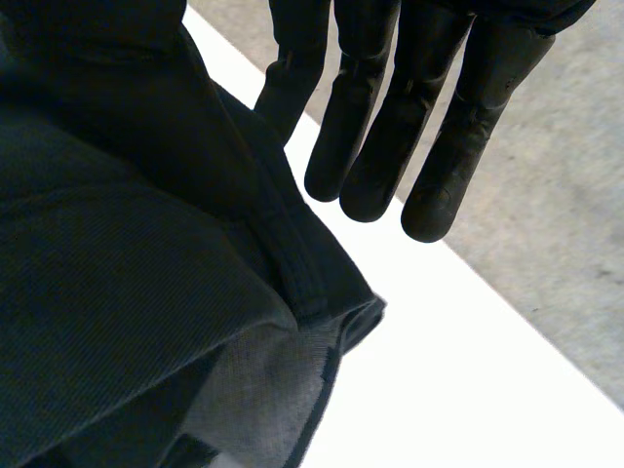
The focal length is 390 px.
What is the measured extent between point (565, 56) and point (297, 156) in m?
0.338

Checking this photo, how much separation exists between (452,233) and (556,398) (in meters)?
0.228

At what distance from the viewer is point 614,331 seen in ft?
1.526

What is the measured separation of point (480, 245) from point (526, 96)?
0.648 ft

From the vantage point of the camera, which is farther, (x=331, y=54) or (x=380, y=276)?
(x=331, y=54)

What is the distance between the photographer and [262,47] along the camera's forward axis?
25.17 inches

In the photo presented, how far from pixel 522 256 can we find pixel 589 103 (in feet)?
0.648

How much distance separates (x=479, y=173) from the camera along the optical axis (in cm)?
51.2

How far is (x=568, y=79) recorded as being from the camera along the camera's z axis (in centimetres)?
45.2

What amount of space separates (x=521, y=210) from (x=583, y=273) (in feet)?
0.347

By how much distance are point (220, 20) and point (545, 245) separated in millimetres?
627

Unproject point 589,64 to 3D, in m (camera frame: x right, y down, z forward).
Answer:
(0.325, -0.193, 0.441)

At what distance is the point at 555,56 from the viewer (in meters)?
0.454

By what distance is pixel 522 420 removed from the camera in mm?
334

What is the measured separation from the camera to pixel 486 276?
20.69 inches

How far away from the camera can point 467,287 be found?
47.3cm

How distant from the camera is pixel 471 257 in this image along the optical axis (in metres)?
0.531

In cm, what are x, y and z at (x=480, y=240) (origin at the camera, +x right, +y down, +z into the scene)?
(23.4, 1.3, 52.3)

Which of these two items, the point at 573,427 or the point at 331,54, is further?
the point at 331,54

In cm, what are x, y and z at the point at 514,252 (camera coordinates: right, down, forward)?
(27.2, 2.8, 50.5)
